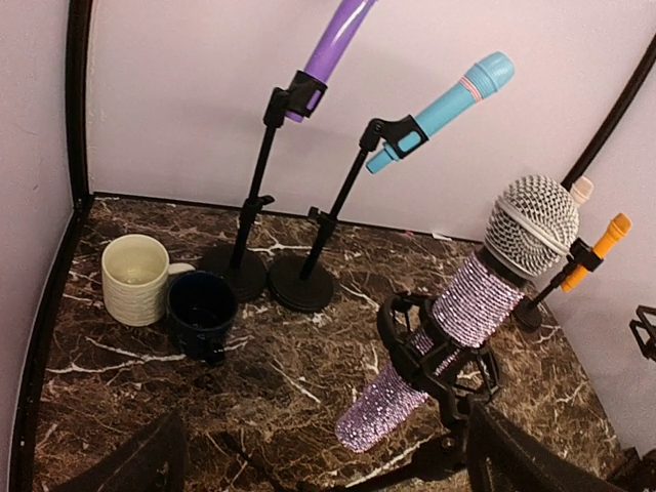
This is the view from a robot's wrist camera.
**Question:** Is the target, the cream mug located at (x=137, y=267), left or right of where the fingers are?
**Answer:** Left!

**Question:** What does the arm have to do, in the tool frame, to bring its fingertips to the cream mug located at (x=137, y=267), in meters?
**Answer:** 0.257 m left, then 0.118 m down, then 0.331 m forward.

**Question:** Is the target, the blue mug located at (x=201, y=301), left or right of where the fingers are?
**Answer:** Left!

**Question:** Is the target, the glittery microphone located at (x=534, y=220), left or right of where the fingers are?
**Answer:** Right!

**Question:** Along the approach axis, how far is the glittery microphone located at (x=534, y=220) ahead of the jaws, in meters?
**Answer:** 0.082 m forward.

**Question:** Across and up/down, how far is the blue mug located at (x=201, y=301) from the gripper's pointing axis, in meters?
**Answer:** 0.165 m left, then 0.166 m down.

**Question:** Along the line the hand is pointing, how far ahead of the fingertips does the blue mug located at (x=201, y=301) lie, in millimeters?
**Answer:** Approx. 325 mm.

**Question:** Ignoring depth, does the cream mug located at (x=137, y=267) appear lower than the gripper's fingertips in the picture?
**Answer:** No.

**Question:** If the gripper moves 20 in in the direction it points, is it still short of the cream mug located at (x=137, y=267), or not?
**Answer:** No.

